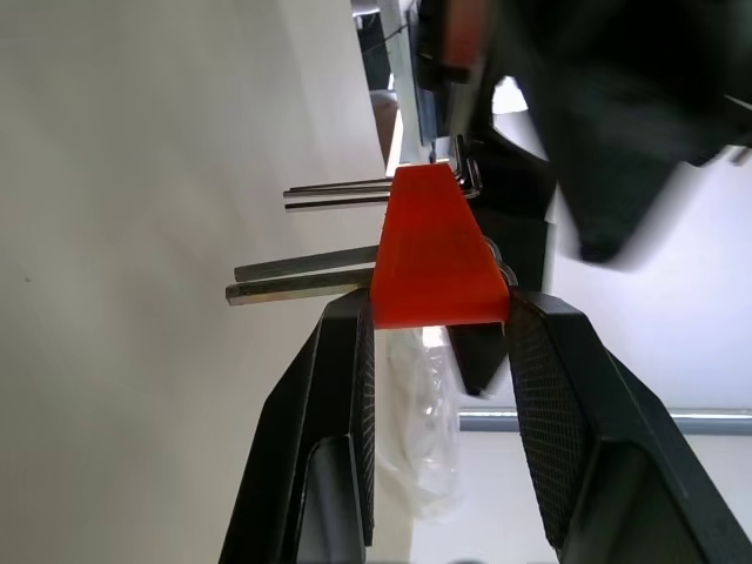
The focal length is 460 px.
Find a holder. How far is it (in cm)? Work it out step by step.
Position in the image: (436, 257)
Edge pixels: (378, 247), (486, 243)
Size in pixels = √((486 - 378)² + (247 - 243)²) = 108 px
Real size ≈ 2.5 cm
Depth = focal length × real size / size in pixels = 460 × 2.5 / 108 = 10.6 cm
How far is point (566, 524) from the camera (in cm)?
6.5
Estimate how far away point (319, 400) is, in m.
0.07
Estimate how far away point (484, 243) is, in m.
0.11
